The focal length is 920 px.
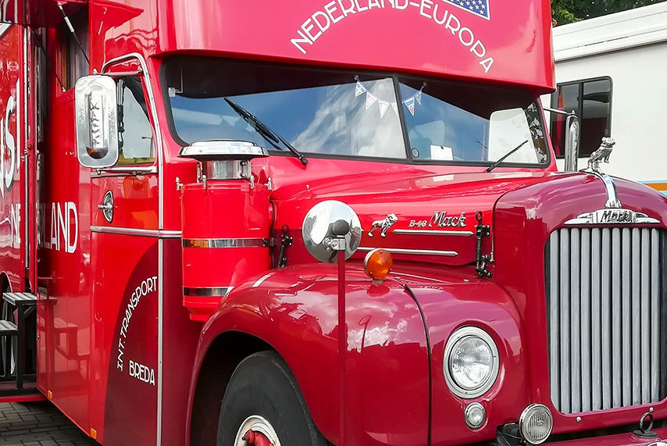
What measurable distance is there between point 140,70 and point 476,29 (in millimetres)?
1779

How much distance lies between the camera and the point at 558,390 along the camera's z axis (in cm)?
328

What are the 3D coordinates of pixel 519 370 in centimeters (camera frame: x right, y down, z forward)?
(65, 51, 318)

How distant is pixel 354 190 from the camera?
13.0 ft

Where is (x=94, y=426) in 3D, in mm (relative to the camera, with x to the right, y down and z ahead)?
(-1333, 1136, 5120)

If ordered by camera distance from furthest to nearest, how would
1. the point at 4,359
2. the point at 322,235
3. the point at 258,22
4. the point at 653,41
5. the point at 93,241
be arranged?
the point at 653,41
the point at 4,359
the point at 93,241
the point at 258,22
the point at 322,235

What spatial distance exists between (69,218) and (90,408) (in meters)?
1.20

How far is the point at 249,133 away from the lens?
4350 millimetres

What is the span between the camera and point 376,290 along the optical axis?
3.12 m

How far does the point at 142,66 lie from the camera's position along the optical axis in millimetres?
4429

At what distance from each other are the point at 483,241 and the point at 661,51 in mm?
6195

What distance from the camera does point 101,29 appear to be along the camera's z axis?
5032 mm

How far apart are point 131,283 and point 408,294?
195cm

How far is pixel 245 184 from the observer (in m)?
3.97

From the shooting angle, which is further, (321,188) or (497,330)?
(321,188)

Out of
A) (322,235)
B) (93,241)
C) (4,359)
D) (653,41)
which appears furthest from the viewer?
(653,41)

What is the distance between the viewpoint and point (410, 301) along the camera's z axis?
3061mm

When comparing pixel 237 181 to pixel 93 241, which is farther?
pixel 93 241

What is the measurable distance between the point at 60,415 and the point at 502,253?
17.0 feet

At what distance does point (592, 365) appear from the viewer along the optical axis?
338 centimetres

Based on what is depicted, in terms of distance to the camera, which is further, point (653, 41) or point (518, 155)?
point (653, 41)

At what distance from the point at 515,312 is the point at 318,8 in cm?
197

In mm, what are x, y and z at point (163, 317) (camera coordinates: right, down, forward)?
(-791, 441, 4289)
